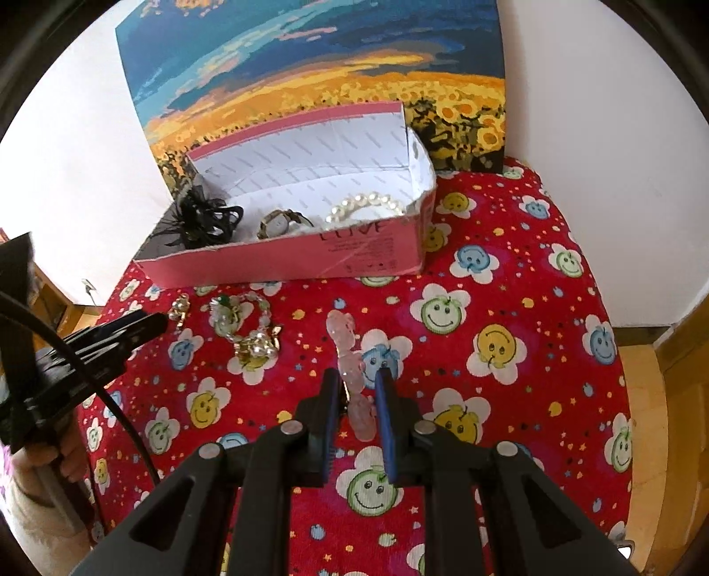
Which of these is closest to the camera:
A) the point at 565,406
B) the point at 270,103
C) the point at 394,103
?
the point at 565,406

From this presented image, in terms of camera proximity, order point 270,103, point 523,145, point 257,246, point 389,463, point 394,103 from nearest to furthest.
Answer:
point 389,463, point 257,246, point 394,103, point 270,103, point 523,145

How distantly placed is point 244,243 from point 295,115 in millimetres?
168

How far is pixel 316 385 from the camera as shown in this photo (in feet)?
0.525

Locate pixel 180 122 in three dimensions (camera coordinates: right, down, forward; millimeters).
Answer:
(-244, -257, 254)

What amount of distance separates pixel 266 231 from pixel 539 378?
239 millimetres

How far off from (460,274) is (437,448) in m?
0.145

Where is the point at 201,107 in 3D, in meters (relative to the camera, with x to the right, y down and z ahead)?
(-0.200, -0.260, 0.239)

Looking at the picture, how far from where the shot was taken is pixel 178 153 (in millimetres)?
292

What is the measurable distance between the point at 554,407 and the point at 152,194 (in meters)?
0.686

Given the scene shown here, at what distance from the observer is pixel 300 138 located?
0.842 ft

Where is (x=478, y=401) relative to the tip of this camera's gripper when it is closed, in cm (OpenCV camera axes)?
(6.8, 1.6, 0.5)

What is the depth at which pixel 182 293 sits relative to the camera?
234 millimetres

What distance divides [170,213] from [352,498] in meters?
0.336

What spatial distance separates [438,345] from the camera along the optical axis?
0.159m

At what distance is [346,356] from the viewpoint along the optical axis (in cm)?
12.8

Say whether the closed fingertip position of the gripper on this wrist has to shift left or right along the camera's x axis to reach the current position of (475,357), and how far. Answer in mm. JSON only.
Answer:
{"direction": "right", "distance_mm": 70}

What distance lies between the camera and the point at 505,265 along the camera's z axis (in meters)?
0.182

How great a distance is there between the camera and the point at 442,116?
227 millimetres

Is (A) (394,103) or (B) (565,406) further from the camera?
(A) (394,103)

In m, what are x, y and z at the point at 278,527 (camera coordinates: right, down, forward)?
(-0.015, 0.044, 0.039)

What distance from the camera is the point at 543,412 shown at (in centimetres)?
11.9

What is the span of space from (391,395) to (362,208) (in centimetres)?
19.5

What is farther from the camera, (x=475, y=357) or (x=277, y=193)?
(x=277, y=193)

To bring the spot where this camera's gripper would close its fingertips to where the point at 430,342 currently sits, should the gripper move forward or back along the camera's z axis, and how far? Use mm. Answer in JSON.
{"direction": "forward", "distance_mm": 32}

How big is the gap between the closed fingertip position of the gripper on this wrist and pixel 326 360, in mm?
44

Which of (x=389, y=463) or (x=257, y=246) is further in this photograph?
(x=257, y=246)
